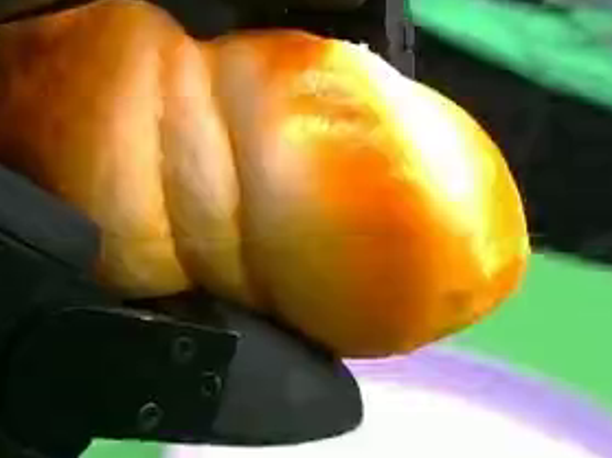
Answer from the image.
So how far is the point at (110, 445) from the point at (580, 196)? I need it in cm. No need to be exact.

77 cm

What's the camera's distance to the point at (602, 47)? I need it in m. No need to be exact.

1.04 m

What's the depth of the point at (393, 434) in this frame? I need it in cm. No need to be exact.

33 cm

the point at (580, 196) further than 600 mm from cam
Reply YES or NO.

YES

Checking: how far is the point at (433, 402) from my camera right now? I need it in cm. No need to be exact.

35 cm

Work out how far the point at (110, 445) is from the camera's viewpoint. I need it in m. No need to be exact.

0.29 m

